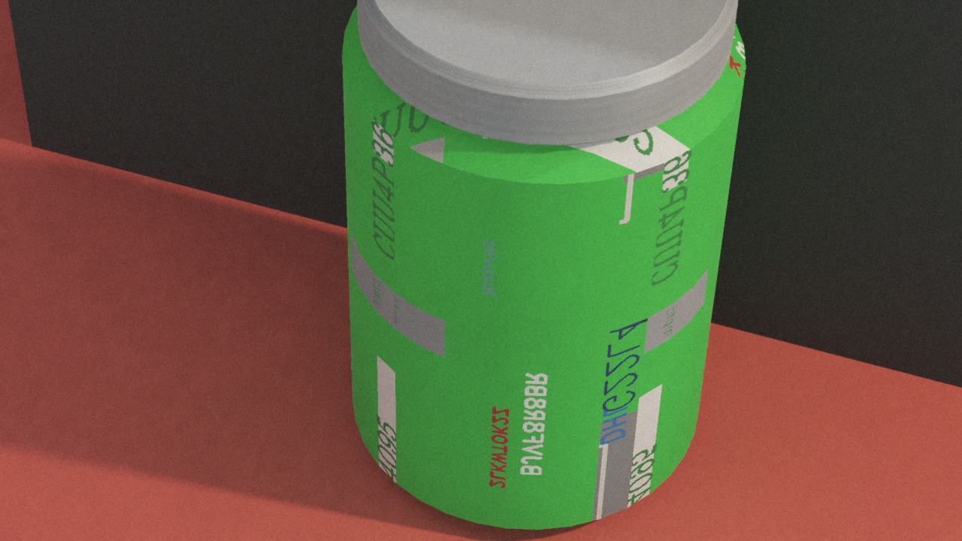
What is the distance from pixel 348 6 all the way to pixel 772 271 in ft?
0.390

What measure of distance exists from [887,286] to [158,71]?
0.614 feet

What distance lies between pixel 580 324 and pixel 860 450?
0.104 metres

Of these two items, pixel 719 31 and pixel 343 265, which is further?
pixel 343 265

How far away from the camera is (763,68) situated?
477mm

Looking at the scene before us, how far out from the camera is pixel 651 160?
0.411 meters

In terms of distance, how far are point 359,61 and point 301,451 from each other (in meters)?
0.113

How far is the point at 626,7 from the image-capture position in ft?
1.357

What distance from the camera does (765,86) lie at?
48.0 centimetres

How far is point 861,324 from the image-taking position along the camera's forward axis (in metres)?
0.518

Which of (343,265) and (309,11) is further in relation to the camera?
(343,265)

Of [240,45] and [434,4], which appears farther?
[240,45]

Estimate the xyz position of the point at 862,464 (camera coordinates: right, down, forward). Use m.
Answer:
(0.089, 0.045, 0.503)

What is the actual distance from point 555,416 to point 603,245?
49 millimetres

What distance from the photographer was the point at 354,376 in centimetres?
49.0

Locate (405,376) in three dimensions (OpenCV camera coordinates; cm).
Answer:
(-1.6, 2.3, 46.0)

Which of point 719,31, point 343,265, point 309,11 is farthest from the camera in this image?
point 343,265

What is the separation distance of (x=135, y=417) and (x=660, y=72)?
0.565ft

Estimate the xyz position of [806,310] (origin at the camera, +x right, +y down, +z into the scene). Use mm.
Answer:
(78, 10, 521)

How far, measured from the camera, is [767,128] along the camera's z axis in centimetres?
48.8

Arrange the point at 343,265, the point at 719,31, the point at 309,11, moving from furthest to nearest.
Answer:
1. the point at 343,265
2. the point at 309,11
3. the point at 719,31

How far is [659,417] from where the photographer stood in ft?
1.541

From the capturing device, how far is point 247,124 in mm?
543
